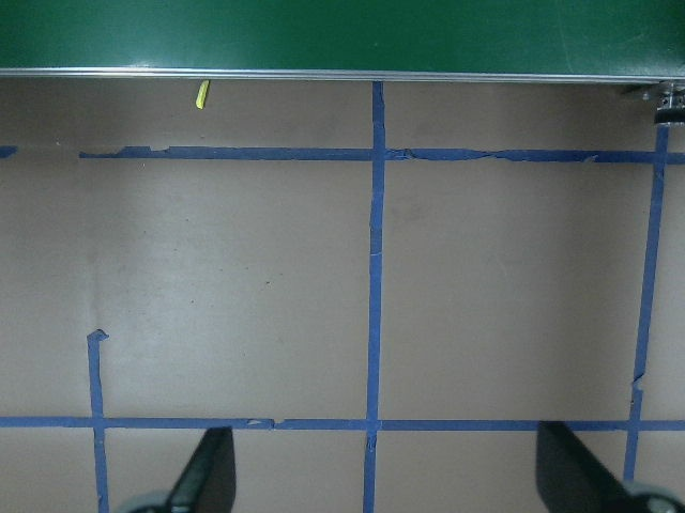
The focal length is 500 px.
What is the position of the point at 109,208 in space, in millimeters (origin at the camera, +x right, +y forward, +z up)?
(-203, 423, 40)

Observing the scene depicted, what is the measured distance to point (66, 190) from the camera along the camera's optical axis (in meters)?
0.421

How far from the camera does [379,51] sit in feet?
1.117

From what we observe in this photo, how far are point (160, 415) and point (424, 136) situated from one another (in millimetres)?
342

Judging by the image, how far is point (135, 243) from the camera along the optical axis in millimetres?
427

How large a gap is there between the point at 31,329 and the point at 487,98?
1.456ft

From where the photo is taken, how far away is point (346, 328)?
43.9 cm

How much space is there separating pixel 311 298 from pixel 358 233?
7.0 cm

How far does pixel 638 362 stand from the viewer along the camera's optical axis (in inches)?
17.53

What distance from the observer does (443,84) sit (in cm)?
41.2

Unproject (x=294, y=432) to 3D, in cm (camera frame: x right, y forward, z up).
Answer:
(-4.8, 45.2, -16.2)

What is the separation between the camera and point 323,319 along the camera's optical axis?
438mm

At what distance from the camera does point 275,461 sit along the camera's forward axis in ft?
1.495

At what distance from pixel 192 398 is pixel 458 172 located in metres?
0.309

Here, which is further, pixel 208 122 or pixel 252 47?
pixel 208 122

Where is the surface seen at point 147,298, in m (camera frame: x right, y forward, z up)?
(-0.175, 0.434, -0.038)

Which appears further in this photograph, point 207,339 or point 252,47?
point 207,339

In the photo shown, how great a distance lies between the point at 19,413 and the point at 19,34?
32.4 cm

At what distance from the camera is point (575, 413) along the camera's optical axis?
1.481 feet

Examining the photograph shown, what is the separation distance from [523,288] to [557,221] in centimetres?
6.4
